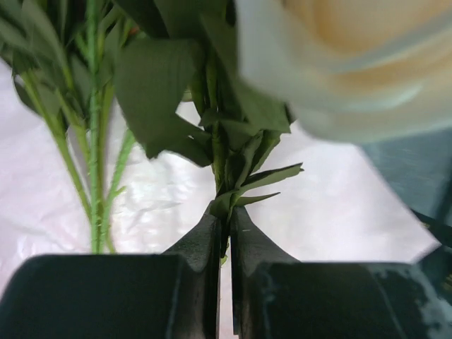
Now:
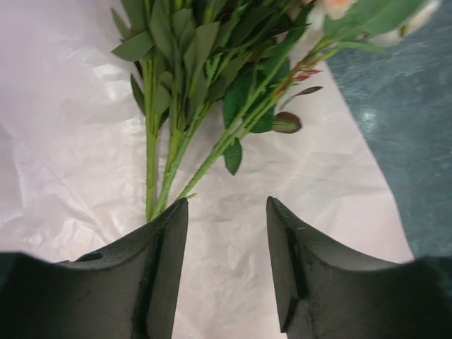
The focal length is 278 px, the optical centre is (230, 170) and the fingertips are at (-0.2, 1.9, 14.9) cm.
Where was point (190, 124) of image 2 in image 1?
[89, 117]
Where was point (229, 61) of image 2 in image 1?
[105, 36]
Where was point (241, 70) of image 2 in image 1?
[125, 44]
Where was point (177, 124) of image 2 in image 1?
[75, 120]
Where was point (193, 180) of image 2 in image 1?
[117, 172]
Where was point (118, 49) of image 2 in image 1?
out of view
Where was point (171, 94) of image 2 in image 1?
[54, 91]
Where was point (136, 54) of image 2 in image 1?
out of view
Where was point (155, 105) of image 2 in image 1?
[45, 106]
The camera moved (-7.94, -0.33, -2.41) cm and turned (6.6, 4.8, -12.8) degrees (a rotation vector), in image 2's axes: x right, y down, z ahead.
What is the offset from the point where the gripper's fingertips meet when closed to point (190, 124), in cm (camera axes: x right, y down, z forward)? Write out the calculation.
In image 1: (89, 117)
Lens distortion: small
Without the rotation = (89, 117) rotated by (-6.6, -4.8, 12.8) degrees = (74, 115)
Parallax in x = 74 - 190 = -116 px
Pixels from centre = 74 - 230 = -156 px
Depth = (focal length * move right - pixels from centre * move ahead) / parallax = (278 * (-7.94) - (-156) * (-2.41)) / (-116) = (-2207.32 - 375.96) / (-116) = -2583.28 / (-116) = 22.3 cm
Right of the camera = (x - centre x) * depth / focal length = (190 - 230) * 22.3 / 278 = -3.2 cm
Down from the camera = (y - centre y) * depth / focal length = (124 - 170) * 22.3 / 278 = -3.7 cm
Offset = (right, down, depth) - fingertips = (-3.2, -3.7, 22.3) - (-0.2, 1.9, 14.9) = (-3.0, -5.6, 7.4) cm
Would the fingertips close on that exact spot? no
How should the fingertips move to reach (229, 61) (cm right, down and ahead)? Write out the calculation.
In image 1: (105, 36)
Lens distortion: small
Without the rotation = (105, 36) rotated by (-6.6, -4.8, 12.8) degrees = (113, 43)
Parallax in x = 113 - 229 = -116 px
Pixels from centre = 113 - 230 = -117 px
Depth = (focal length * move right - pixels from centre * move ahead) / parallax = (278 * (-7.94) - (-117) * (-2.41)) / (-116) = (-2207.32 - 281.97) / (-116) = -2489.29 / (-116) = 21.5 cm
Right of the camera = (x - centre x) * depth / focal length = (229 - 230) * 21.5 / 278 = -0.1 cm
Down from the camera = (y - centre y) * depth / focal length = (61 - 170) * 21.5 / 278 = -8.4 cm
Offset = (right, down, depth) - fingertips = (-0.1, -8.4, 21.5) - (-0.2, 1.9, 14.9) = (0.1, -10.3, 6.6) cm
Would the fingertips close on that exact spot? no
